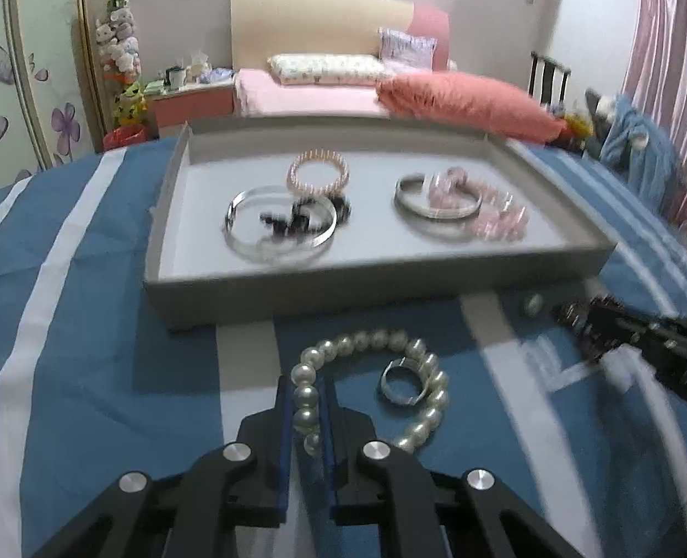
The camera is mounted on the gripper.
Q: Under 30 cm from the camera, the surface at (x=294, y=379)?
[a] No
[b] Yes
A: b
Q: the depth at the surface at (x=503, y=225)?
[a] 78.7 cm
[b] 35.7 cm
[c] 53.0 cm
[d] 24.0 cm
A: d
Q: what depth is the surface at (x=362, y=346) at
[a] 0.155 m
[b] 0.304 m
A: a
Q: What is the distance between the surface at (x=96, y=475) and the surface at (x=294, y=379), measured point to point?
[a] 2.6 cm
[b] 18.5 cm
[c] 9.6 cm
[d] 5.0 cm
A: c
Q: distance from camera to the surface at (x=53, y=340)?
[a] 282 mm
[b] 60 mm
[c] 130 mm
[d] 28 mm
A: c
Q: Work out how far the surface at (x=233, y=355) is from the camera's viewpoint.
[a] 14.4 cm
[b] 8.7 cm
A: a
